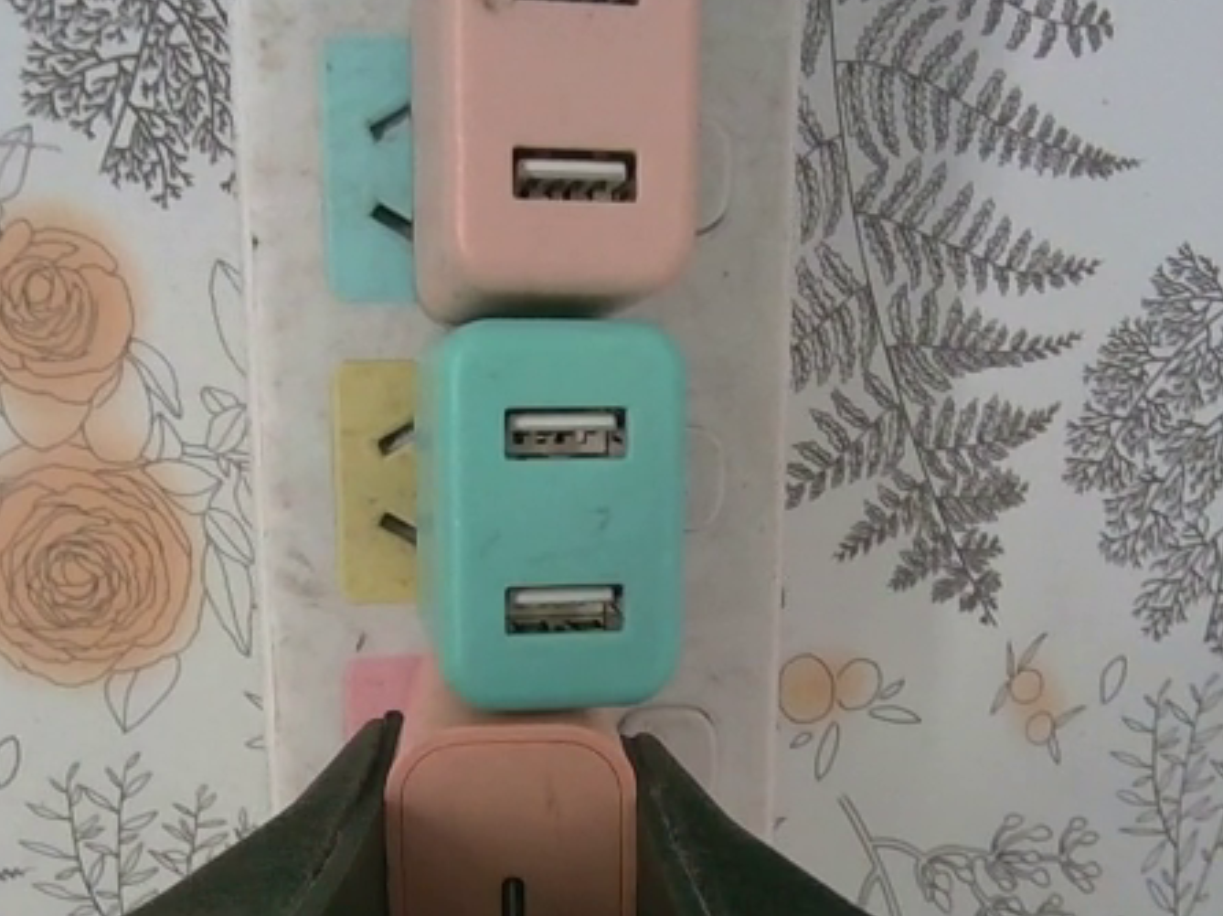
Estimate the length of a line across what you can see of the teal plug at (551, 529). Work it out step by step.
Actual size ≈ 3.8 cm
Opposite edges: (551, 322), (551, 708)
Size in pixels = 708 - 322 = 386 px
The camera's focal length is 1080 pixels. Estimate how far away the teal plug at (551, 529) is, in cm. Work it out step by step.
Depth = focal length × actual size / size in pixels = 1080 × 3.8 / 386 = 10.6 cm
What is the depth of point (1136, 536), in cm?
20.0
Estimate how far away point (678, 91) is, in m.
0.101
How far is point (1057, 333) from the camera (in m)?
0.191
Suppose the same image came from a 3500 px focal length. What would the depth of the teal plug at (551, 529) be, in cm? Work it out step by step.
Depth = focal length × actual size / size in pixels = 3500 × 3.8 / 386 = 34.5 cm
